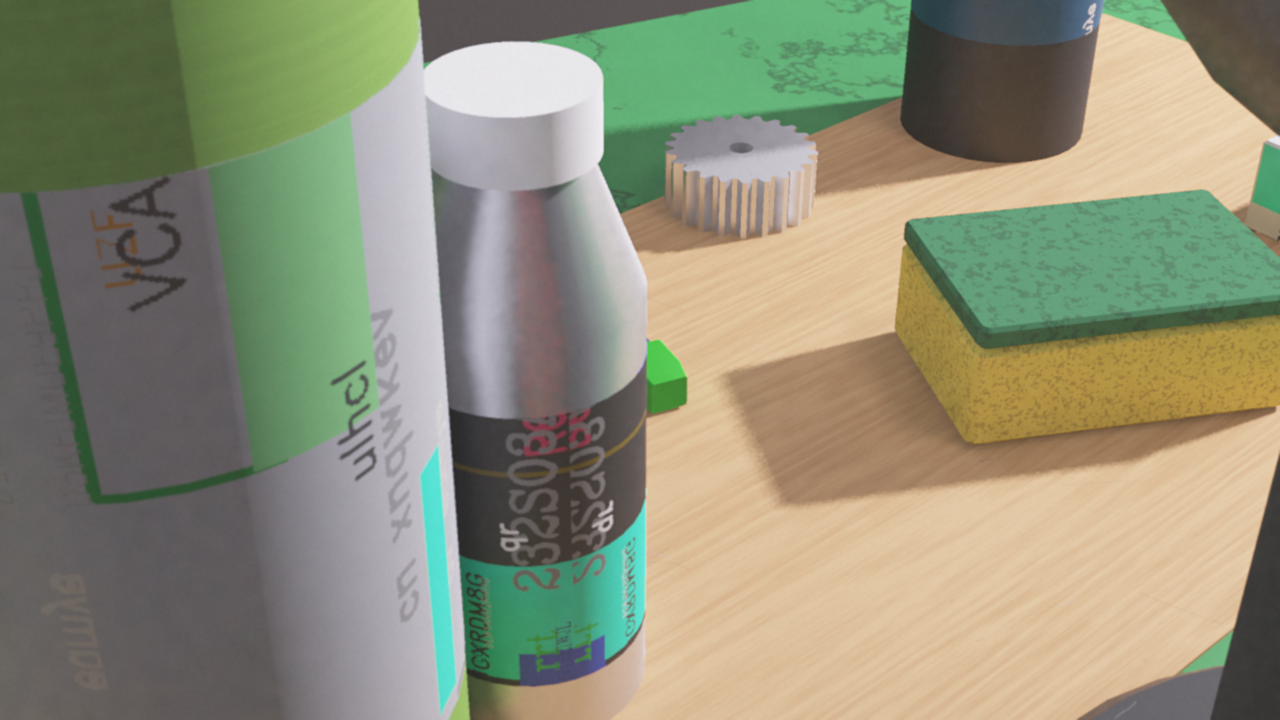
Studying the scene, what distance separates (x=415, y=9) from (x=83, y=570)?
0.09 meters

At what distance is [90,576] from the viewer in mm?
224

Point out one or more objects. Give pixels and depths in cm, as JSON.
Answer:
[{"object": "gear", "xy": [740, 176], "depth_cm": 49.5}]

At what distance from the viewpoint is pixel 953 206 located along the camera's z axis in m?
0.52

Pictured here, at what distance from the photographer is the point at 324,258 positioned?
216mm

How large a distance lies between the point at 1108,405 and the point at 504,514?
17.9 centimetres

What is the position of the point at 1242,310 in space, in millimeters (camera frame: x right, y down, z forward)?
(144, -12, 408)

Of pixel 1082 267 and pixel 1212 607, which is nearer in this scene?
pixel 1212 607

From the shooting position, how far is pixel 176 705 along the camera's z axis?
23.8cm

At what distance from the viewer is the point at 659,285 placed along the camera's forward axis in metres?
0.48

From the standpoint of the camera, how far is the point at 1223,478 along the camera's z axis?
0.41 meters

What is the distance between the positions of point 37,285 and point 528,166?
0.09m

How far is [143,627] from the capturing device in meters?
0.23

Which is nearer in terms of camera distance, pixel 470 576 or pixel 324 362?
pixel 324 362

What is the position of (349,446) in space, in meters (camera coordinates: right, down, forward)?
(-0.040, 0.012, 0.233)

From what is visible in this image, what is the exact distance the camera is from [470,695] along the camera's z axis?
331mm

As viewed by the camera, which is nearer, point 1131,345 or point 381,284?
point 381,284

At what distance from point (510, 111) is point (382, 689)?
0.09 m
